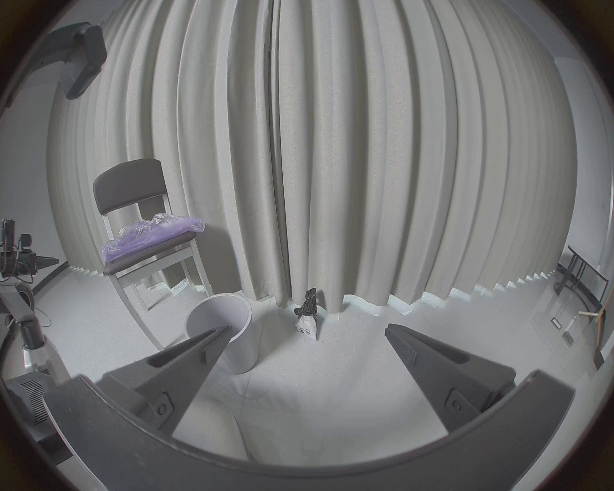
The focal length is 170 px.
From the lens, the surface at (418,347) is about 60mm away.
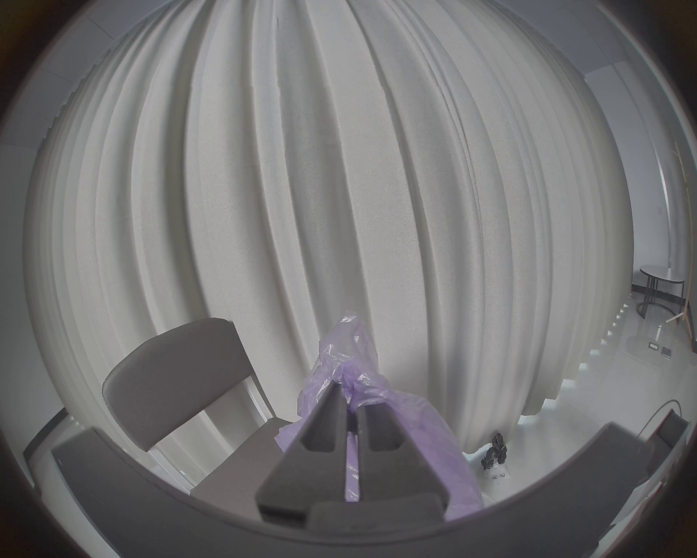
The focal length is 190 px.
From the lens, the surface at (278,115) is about 292mm away.
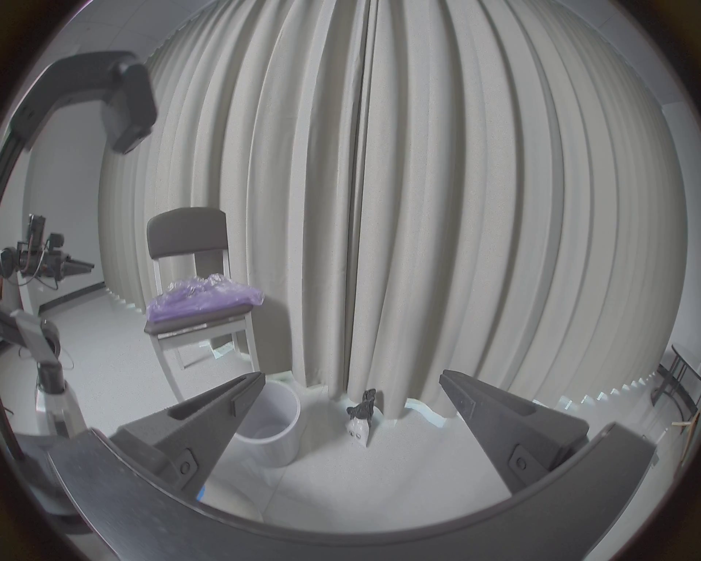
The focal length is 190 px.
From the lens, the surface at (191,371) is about 752mm away.
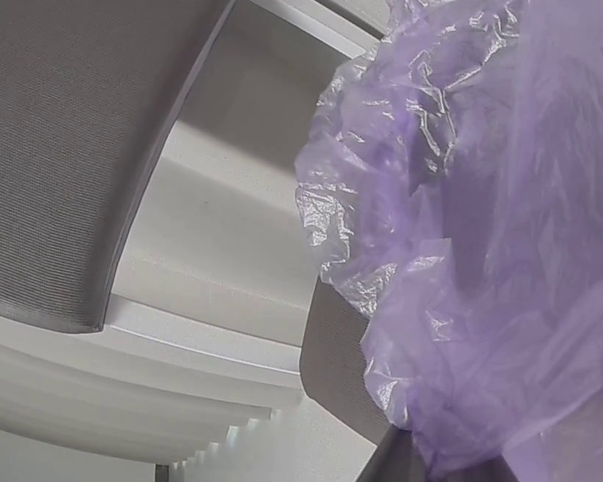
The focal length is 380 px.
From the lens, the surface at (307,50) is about 427mm away.
